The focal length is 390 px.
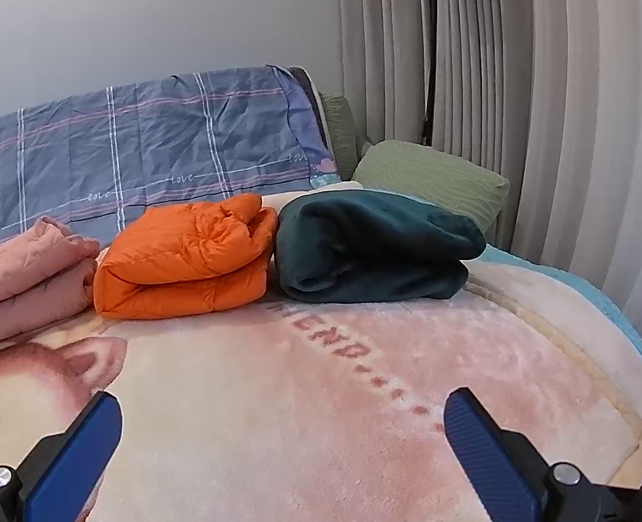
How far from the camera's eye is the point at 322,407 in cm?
29.3

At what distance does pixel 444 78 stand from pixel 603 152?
0.56m

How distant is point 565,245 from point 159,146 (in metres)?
1.20

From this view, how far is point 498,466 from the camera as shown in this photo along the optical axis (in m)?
0.07

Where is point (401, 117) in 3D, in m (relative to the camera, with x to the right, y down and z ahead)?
(0.303, -0.531, 1.353)

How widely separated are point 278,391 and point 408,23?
1.32m

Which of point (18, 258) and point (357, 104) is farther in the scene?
point (357, 104)

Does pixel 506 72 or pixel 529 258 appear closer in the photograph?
pixel 506 72

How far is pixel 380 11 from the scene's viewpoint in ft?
4.16

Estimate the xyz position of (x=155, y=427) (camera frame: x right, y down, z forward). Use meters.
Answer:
(-0.133, 0.134, 0.273)

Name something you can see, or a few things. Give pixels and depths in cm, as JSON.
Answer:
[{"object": "blue plaid sheet", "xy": [114, 168], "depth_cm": 100.0}, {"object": "green pillow", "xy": [437, 174], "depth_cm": 98.9}, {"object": "dark green fleece", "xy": [374, 250], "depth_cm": 44.6}]

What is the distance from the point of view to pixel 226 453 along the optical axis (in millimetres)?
253

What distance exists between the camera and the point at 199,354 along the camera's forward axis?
1.181 ft

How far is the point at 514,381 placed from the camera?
0.31 metres

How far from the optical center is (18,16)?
2.735ft

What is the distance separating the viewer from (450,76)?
1070 mm

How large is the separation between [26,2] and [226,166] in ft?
3.32

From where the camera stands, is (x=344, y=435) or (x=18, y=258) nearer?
(x=344, y=435)
